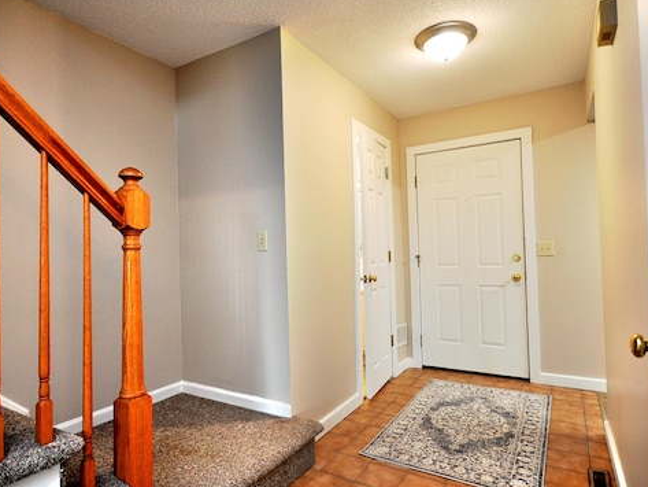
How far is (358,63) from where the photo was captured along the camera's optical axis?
2607mm

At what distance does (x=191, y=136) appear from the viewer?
8.50 ft

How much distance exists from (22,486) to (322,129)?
7.07ft

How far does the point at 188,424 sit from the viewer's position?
83.1 inches

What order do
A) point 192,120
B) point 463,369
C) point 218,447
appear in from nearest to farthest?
1. point 218,447
2. point 192,120
3. point 463,369

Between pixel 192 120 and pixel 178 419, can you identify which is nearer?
pixel 178 419

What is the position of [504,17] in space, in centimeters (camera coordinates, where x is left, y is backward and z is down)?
(-100, -208, -125)

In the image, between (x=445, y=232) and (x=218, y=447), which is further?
(x=445, y=232)

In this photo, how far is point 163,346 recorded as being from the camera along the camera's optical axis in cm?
253

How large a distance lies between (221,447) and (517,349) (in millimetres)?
2464

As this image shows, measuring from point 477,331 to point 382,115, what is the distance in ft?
6.74

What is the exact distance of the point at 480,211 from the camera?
130 inches

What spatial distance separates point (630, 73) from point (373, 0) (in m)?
1.23

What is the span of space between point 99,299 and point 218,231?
76 centimetres

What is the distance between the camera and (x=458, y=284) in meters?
3.40

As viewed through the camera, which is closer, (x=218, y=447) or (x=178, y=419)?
(x=218, y=447)

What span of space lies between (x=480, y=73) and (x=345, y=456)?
2668 mm

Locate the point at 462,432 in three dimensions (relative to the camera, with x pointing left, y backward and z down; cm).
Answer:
(-83, -228, 113)

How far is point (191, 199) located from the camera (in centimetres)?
259

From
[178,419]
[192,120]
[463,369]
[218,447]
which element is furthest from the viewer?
[463,369]

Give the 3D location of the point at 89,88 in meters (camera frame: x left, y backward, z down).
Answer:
(1.34, -2.22, -0.89)

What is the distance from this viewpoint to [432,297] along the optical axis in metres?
3.52

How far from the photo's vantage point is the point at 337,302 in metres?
2.57
